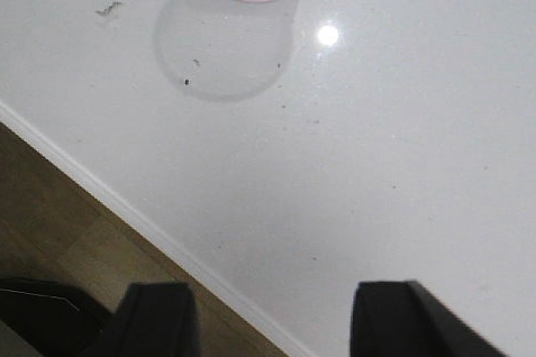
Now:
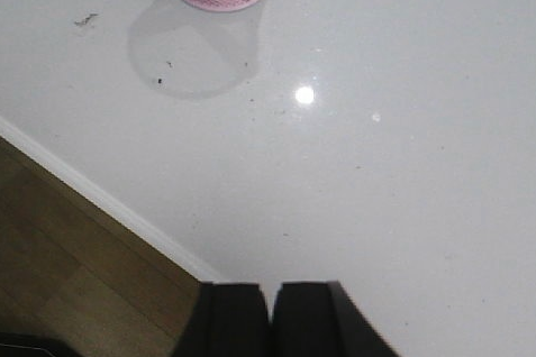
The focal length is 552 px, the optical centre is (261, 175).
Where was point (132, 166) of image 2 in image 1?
[156, 177]
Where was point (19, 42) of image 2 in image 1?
[38, 32]
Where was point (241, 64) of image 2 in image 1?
[273, 64]
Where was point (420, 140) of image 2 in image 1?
[462, 158]
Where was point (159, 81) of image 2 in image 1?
[185, 82]
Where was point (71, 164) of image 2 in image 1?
[93, 173]
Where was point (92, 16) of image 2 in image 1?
[115, 4]
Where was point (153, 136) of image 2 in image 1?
[178, 144]
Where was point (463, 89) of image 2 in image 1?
[513, 100]
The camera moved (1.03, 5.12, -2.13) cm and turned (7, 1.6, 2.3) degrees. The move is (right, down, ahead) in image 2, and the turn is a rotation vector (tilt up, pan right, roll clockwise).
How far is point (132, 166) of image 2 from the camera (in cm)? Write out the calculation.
In image 1: (156, 177)
Lens distortion: small
Corrected for the turn = (156, 177) rotated by (-7, -1.6, -2.3) degrees = (140, 250)
Shift in y = 250 - 166 = 84 px
Pixels from centre = 250 - 175 = 75 px
Depth = (focal length × move down - pixels from centre × move ahead) / shift = (552 × 5.12 - 75 × (-2.13)) / 84 = (2826.24 - (-159.75)) / 84 = 2985.99 / 84 = 35.5 cm
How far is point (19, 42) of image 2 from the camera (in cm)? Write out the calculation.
In image 1: (38, 32)
Lens distortion: small
Corrected for the turn = (38, 32) rotated by (-7, -1.6, -2.3) degrees = (21, 110)
Shift in y = 110 - 42 = 68 px
Pixels from centre = 110 - 175 = -65 px
Depth = (focal length × move down - pixels from centre × move ahead) / shift = (552 × 5.12 - (-65) × (-2.13)) / 68 = (2826.24 - 138.45) / 68 = 2687.79 / 68 = 39.5 cm
